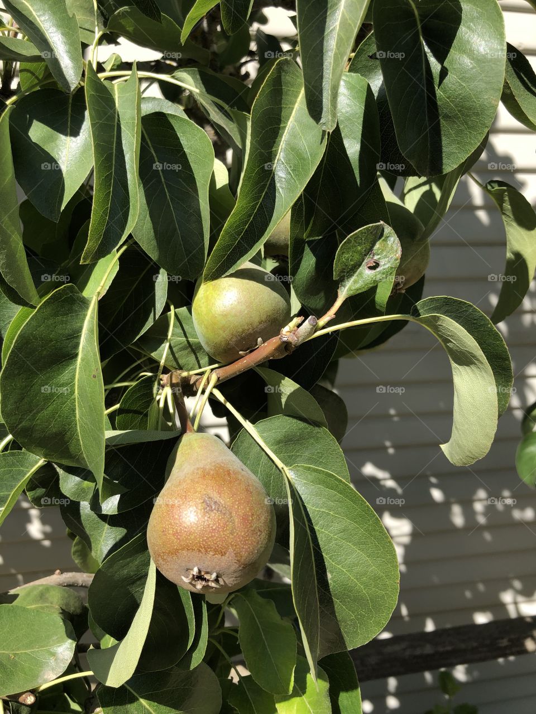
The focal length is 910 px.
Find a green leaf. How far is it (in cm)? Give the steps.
Location: (270, 168)
Endpoints: (214, 279), (300, 73)
Span in the image = sqrt((300 - 214)**2 + (279 - 73)**2) = 223 px
True span ~ 10.1 cm
Distance = focal length * true span / span in the image = 910 * 10.1 / 223 = 41.2 cm
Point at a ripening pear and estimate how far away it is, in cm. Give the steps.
Location: (210, 519)
Endpoints: (203, 433), (217, 593)
Span in the image = sqrt((217 - 203)**2 + (593 - 433)**2) = 161 px
True span ~ 7.1 cm
Distance = focal length * true span / span in the image = 910 * 7.1 / 161 = 40.1 cm
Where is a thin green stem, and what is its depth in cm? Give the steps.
Location: (357, 324)
Endpoints: (305, 341), (407, 315)
Span in the image = sqrt((407 - 305)**2 + (341 - 315)**2) = 105 px
True span ~ 5.1 cm
Distance = focal length * true span / span in the image = 910 * 5.1 / 105 = 44.2 cm
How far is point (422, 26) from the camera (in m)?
0.430
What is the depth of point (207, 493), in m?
0.400
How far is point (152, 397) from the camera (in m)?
0.469
